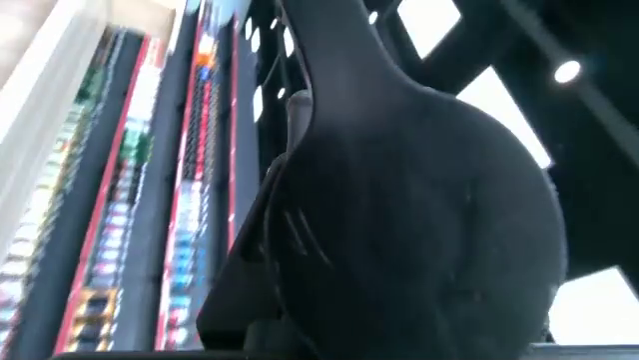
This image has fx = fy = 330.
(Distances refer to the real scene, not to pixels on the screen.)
What's the distance between pixel (30,60) and pixel (42,61)?

about 1.4 cm

Is pixel (42,61) farther from the camera than pixel (164,15), or is it the other way around?

pixel (164,15)

From the camera, how far is pixel (30,60)?

about 48.7 cm

Where along the depth axis is pixel (136,14), counting from the camera?

about 90.6 cm

